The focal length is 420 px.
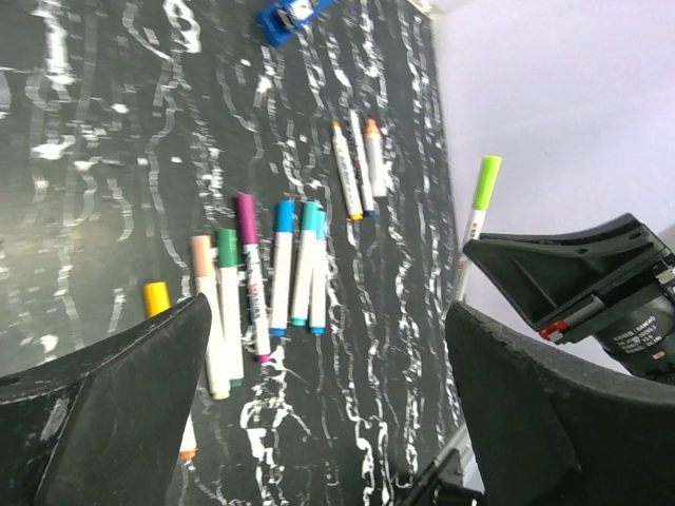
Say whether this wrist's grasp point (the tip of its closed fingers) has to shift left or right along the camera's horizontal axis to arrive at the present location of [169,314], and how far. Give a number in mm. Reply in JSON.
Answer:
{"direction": "left", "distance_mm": 46}

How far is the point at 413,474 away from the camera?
54.9 cm

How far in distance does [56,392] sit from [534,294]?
31.2cm

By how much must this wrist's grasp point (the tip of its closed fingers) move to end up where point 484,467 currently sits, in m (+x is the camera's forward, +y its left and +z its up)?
(-0.039, -0.043, -0.038)

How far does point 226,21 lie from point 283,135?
10.6 cm

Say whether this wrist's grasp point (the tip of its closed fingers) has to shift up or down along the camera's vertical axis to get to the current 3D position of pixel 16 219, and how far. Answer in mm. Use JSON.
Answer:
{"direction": "up", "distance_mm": 38}

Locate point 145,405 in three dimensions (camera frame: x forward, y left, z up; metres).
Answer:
(0.099, 0.045, -0.036)

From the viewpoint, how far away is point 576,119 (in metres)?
0.662

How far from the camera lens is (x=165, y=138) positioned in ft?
0.972

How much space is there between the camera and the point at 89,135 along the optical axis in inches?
9.99

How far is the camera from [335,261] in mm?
449

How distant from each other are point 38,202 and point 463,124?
2.312ft

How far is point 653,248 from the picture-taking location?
264 millimetres

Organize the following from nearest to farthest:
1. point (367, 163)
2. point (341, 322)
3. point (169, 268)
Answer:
point (169, 268)
point (341, 322)
point (367, 163)

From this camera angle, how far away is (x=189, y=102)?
31.5cm

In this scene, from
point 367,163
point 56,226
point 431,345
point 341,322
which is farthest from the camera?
point 431,345

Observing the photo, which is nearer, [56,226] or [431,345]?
[56,226]

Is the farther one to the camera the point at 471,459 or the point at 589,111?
the point at 471,459

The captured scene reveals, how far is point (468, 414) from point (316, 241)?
0.995 ft

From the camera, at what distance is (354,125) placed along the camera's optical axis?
49.2cm

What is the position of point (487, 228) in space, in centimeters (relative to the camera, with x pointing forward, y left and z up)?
(75.5, -28.8, 5.0)

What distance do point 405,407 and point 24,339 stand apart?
44.8 centimetres

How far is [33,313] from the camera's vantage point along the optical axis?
223 millimetres

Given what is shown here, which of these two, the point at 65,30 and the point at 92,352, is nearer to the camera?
the point at 92,352

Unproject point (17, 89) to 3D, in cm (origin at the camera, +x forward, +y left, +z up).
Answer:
(22.6, 17.3, 9.2)

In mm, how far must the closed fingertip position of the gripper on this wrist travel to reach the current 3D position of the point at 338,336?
300

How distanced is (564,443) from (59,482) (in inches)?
3.45
